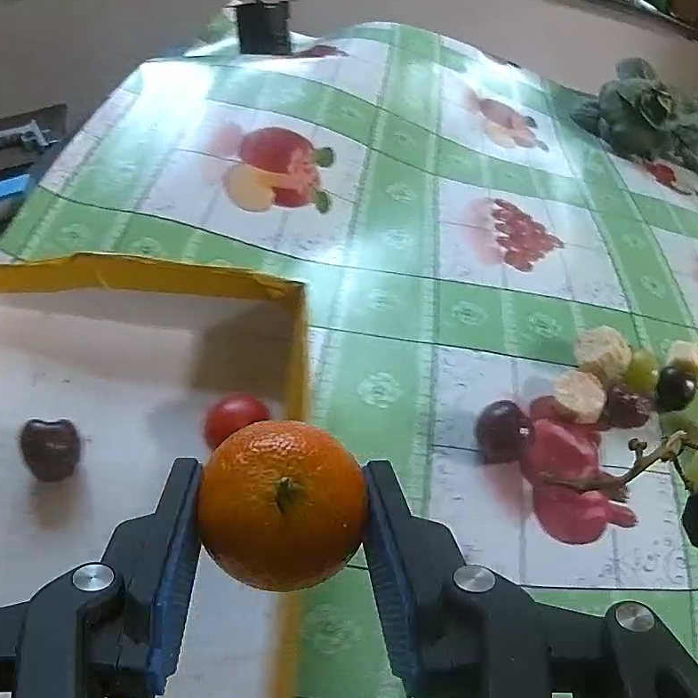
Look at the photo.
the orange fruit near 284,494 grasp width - 3.3 cm
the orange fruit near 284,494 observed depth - 9.9 cm
